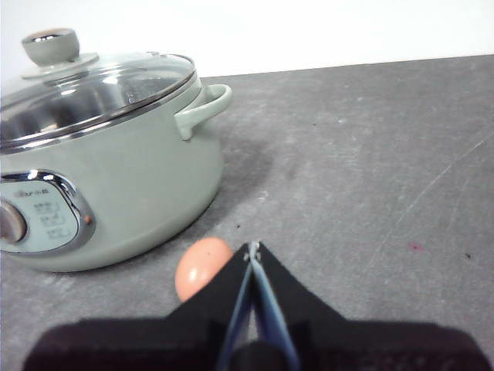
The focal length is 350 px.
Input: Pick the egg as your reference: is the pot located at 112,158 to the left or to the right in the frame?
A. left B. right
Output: A
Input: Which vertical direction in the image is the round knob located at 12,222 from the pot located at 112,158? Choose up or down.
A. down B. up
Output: A
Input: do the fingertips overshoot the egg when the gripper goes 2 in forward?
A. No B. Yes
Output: A
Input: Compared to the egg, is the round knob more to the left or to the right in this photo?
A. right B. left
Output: B
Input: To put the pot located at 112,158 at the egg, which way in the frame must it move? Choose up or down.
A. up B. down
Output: B
